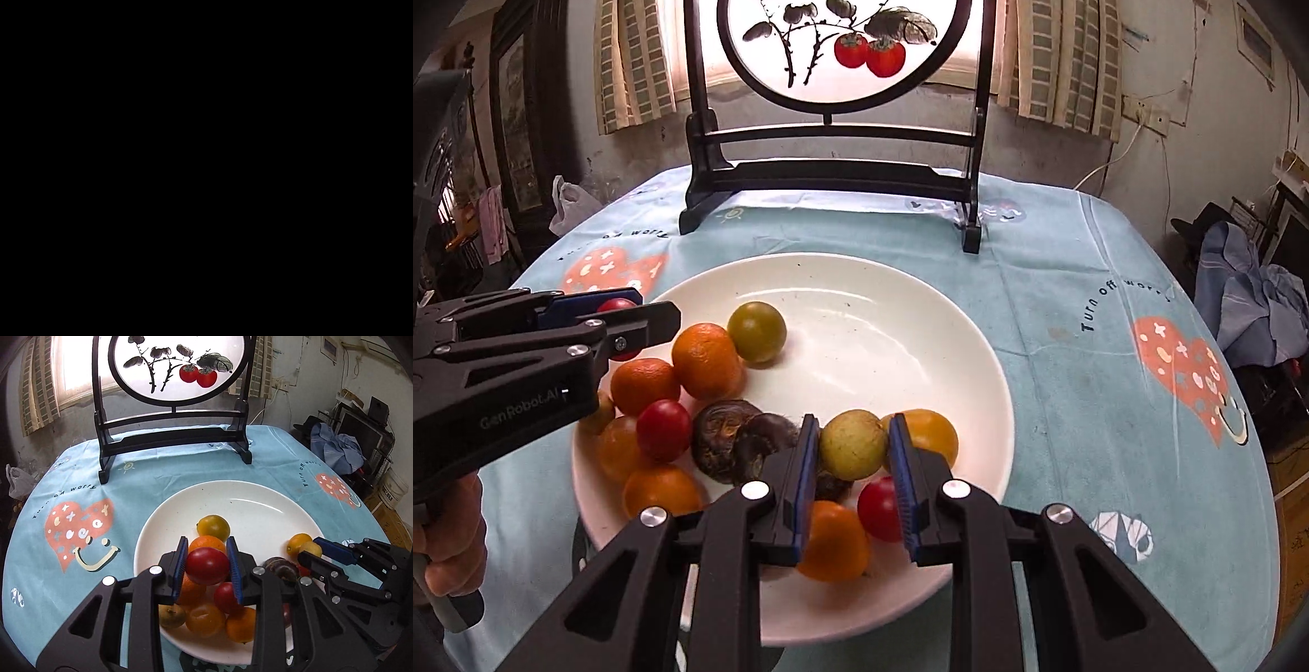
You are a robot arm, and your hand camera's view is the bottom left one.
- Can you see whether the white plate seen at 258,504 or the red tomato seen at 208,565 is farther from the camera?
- the white plate
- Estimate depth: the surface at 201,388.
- 27.7cm
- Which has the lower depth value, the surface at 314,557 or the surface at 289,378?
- the surface at 314,557
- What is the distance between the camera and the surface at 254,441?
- 47.1cm
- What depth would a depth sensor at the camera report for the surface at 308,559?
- 12.4cm
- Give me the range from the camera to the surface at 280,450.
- 42.6cm
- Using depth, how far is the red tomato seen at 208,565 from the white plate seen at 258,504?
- 18.5cm
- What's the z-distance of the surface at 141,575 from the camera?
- 7.0cm
